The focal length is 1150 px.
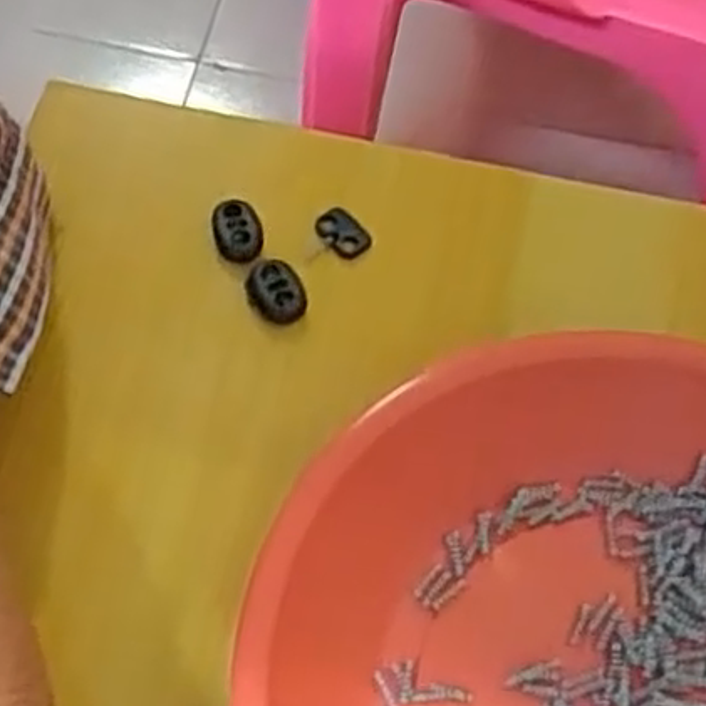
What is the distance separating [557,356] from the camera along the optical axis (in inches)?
12.59

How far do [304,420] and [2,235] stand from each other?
9.9cm

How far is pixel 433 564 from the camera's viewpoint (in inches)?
12.33

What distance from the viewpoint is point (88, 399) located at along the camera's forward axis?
0.323 meters

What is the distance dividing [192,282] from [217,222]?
0.021 meters

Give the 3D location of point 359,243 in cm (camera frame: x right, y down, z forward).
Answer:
(0.2, -3.4, 35.9)

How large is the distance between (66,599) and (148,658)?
0.026 meters

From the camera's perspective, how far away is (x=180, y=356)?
0.337 meters

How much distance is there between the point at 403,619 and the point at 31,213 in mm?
154

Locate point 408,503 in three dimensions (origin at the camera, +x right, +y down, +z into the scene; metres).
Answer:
(0.014, 0.040, 0.311)

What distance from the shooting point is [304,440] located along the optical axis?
0.329 meters

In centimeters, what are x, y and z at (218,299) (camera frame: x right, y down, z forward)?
(-4.1, -1.7, 35.0)

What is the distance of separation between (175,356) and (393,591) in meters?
0.093

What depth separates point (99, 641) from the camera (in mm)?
289

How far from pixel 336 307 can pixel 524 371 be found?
65 mm

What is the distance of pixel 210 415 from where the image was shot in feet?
1.071

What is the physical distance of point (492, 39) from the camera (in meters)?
0.936

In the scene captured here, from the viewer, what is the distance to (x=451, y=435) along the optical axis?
315 mm
